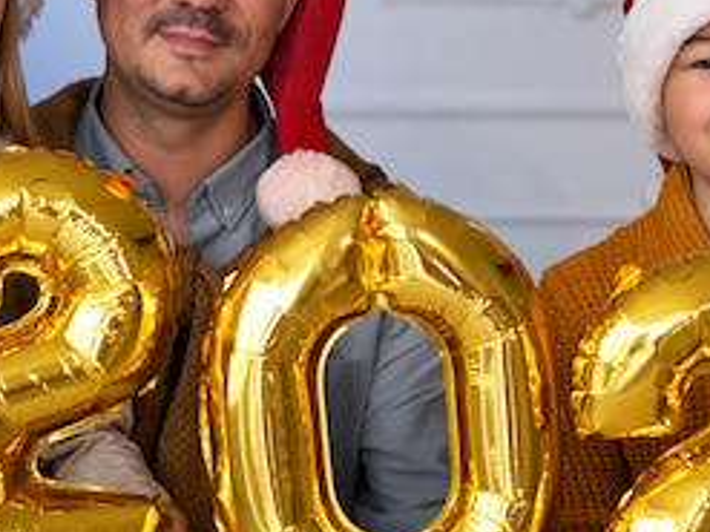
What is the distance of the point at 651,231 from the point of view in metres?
2.27

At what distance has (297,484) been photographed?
186cm

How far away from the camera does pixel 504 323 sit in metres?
1.84

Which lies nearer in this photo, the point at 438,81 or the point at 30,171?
the point at 30,171

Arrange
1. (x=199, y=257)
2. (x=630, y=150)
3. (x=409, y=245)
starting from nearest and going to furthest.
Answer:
1. (x=409, y=245)
2. (x=199, y=257)
3. (x=630, y=150)

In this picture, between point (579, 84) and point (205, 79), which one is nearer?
point (205, 79)

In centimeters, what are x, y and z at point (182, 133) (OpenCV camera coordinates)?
(-19, -15, 245)

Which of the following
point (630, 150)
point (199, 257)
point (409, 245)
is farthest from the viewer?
point (630, 150)

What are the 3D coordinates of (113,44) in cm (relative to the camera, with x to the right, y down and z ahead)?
(-27, -25, 242)

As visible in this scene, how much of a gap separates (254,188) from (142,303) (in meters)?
0.60

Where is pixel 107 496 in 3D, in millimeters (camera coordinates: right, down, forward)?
(-215, 200, 1911)

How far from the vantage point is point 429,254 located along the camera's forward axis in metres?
1.83

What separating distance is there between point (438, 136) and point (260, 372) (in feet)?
8.23

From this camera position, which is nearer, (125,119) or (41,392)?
(41,392)

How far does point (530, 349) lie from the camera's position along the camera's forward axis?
1849 mm

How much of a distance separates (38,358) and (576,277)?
2.06ft

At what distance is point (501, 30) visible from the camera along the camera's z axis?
14.1 feet

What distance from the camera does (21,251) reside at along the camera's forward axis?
1886 mm

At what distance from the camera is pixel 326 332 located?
6.13 feet

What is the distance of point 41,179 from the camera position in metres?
1.88

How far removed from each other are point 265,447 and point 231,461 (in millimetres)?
33

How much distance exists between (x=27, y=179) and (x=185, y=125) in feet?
1.92

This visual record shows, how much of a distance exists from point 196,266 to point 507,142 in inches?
81.4
